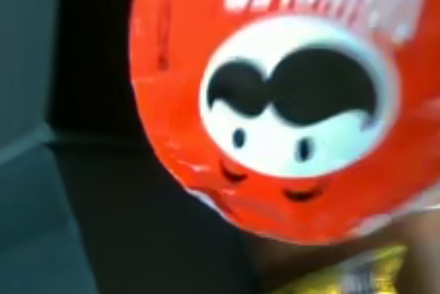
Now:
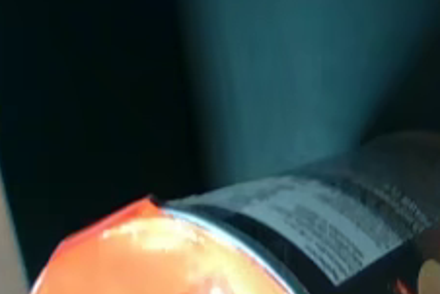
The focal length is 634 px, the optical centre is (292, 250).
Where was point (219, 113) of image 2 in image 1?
out of view
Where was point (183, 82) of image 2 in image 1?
out of view
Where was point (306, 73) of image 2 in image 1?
out of view
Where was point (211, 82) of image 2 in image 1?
out of view
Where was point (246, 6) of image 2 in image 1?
out of view
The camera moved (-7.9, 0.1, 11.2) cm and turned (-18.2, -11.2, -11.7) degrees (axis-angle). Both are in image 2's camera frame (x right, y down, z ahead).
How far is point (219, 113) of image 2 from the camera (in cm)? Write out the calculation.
Same point in image 1: out of view, so can't triangulate
Depth ≈ 21.9 cm
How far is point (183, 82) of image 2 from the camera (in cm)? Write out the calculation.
Same point in image 1: out of view, so can't triangulate
Depth ≈ 22.0 cm
